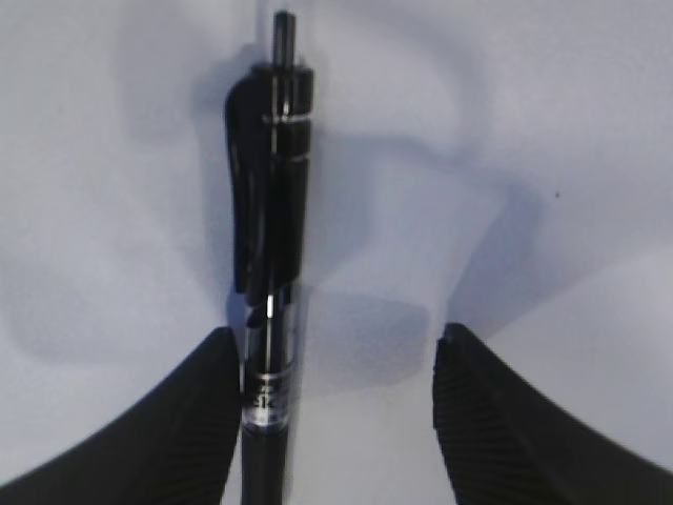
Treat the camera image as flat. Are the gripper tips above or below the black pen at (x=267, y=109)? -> The gripper tips appear below the black pen at (x=267, y=109) in the camera image.
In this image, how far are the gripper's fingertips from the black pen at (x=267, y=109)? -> Distance from the claw tips to the black pen at (x=267, y=109) is estimated at 5.7 centimetres.
